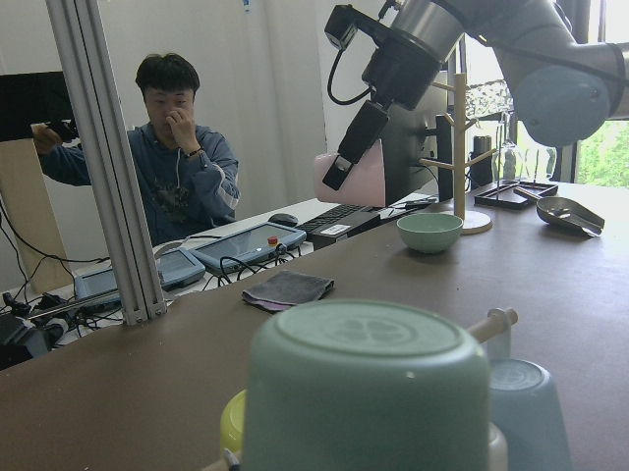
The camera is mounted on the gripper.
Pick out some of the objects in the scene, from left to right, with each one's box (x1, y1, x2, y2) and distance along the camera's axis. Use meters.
1. yellow cup: [220, 390, 246, 455], 0.286 m
2. gray cloth: [242, 270, 334, 312], 0.815 m
3. black computer mouse: [268, 213, 299, 228], 1.534 m
4. black keyboard: [296, 204, 372, 237], 1.562 m
5. green bowl: [397, 213, 463, 253], 0.895 m
6. black tray: [475, 181, 557, 209], 1.233 m
7. blue cup: [489, 359, 573, 471], 0.277 m
8. metal scoop: [514, 186, 604, 236], 1.016 m

